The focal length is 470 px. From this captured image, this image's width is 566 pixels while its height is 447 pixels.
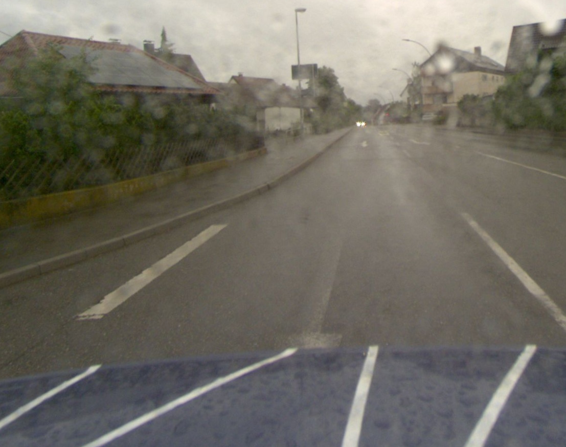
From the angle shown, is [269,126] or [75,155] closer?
[75,155]

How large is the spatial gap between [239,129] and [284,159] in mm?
1922

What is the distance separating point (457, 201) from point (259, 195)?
389 cm

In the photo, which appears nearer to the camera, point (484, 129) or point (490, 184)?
point (490, 184)

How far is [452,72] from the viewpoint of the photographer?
62.2m

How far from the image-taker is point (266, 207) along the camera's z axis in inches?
349

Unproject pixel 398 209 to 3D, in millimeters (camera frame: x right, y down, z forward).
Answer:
(1978, -209, 7776)

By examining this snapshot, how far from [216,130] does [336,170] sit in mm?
3547

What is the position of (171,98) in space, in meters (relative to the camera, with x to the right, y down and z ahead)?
(-4.29, -4.95, 19.07)

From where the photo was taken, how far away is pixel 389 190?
379 inches

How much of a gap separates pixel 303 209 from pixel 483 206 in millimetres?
3116

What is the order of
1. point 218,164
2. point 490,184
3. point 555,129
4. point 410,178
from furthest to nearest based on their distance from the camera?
point 555,129, point 218,164, point 410,178, point 490,184

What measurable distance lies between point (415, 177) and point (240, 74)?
66.0 metres

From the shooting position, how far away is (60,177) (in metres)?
8.20

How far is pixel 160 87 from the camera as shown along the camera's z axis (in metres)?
18.9

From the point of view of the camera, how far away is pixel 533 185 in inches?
360

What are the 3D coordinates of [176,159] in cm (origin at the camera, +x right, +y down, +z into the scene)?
(-232, -151, 1125)

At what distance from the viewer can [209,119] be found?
13062mm

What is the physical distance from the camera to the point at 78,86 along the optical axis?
497 inches

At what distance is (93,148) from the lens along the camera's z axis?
8870 mm

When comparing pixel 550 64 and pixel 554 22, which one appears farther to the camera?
pixel 554 22

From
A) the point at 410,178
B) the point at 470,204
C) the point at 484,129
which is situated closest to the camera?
the point at 470,204

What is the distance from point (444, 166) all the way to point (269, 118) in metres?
26.1
